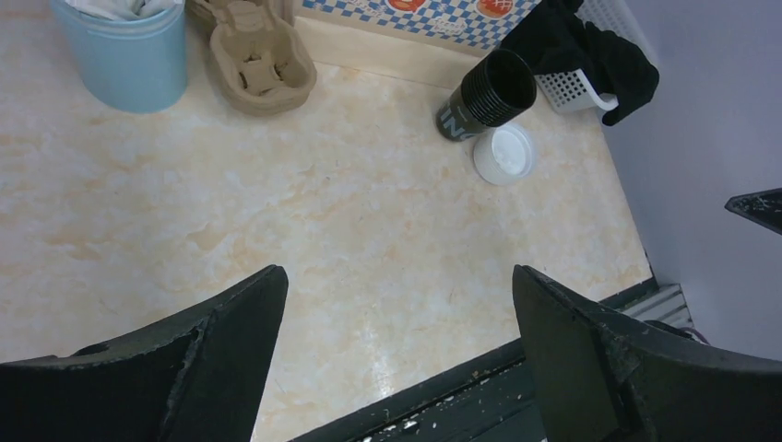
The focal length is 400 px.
**sideways offset the black cup vs gripper
No need to be exact.**
12 cm to the right

**How far in the gripper's pointing direction does the black cup lie beyond the fingertips? No need to be exact.**
37 cm

